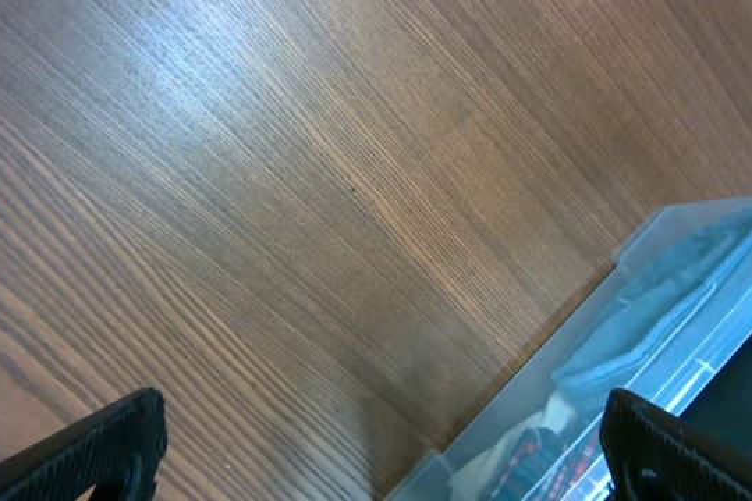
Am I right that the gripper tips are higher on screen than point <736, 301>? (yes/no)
no
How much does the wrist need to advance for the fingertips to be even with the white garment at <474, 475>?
13.7 cm
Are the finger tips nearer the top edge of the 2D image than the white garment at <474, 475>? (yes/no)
yes
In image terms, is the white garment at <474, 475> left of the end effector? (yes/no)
no
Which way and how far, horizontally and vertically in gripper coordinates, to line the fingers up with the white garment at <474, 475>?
5.9 cm to the right and 19.8 cm down
